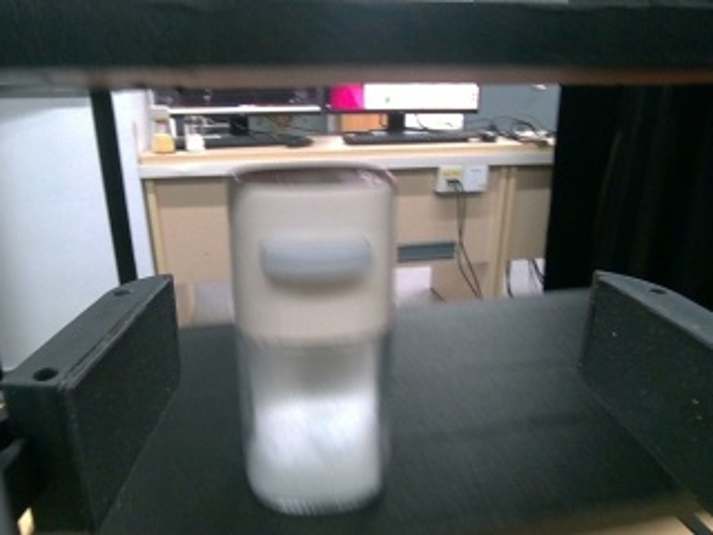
What's the depth to pixel 90,279, in meters? Round it. Format: JSON
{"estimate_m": 1.5}
Out of pixel 484,150 and pixel 83,244, which is closer in? Format: JSON
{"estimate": "pixel 83,244"}
nearer the camera? pixel 687,342 or pixel 397,166
Format: JSON
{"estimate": "pixel 687,342"}
